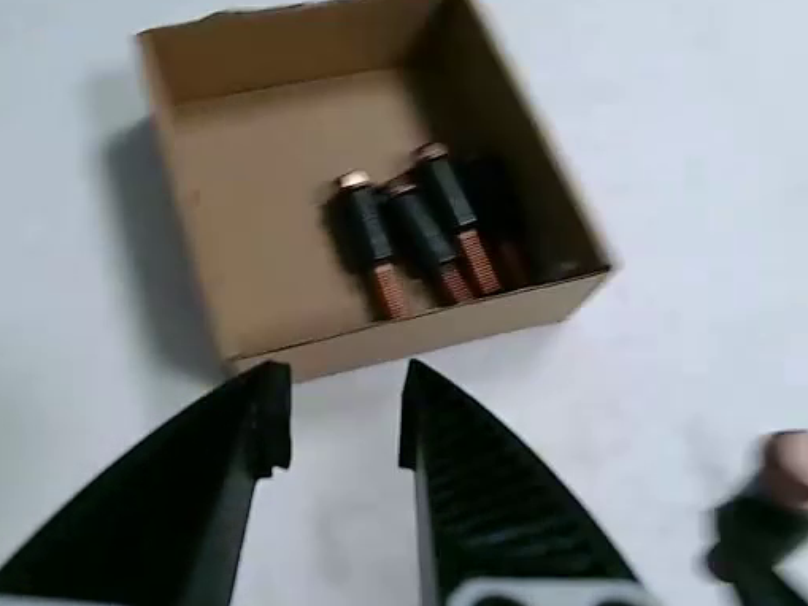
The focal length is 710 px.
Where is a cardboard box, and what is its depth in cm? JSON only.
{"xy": [280, 100], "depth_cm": 36.2}
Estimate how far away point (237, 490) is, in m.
0.105
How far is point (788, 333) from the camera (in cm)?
32.0
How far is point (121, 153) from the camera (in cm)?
34.8
